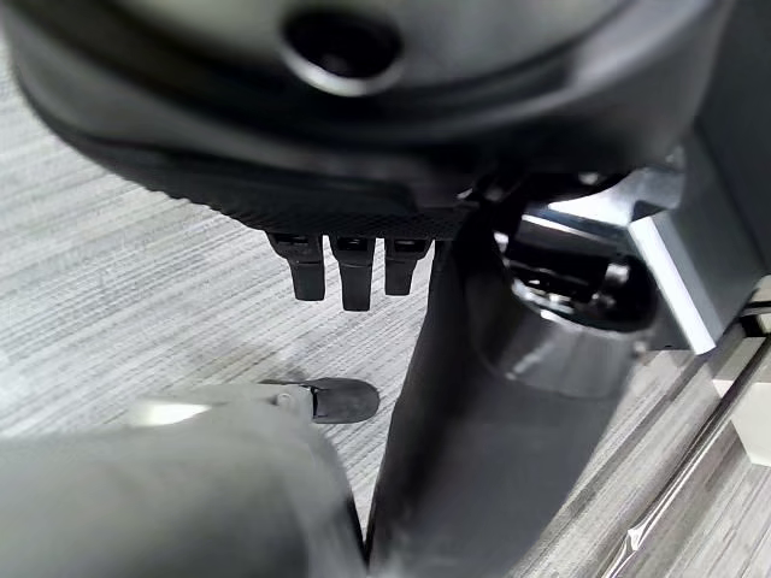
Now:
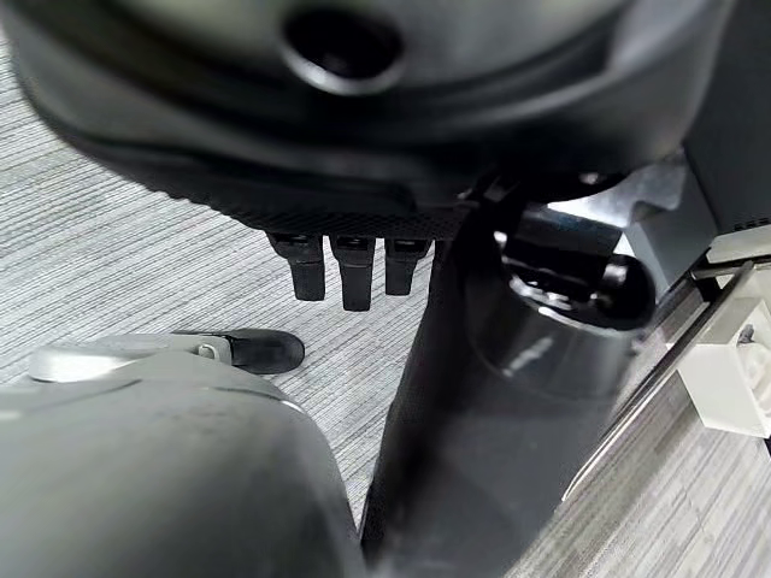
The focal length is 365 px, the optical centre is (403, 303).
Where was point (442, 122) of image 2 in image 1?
on the gripper
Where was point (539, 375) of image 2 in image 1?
on the gripper
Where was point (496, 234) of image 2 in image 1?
on the gripper
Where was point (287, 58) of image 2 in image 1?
on the gripper
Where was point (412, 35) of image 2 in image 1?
on the gripper
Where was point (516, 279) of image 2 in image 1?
on the gripper
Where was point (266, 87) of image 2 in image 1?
on the gripper
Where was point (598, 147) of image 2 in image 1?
on the gripper
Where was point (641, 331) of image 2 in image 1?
on the gripper
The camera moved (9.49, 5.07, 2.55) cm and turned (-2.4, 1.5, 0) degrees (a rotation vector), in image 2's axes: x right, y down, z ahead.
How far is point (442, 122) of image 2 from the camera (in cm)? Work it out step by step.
In image 1: it moves with the camera, so can't triangulate
Depth by eye: about 5.0 cm
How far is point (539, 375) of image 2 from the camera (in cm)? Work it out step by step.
In image 1: it moves with the camera, so can't triangulate
Depth by eye: about 5.7 cm
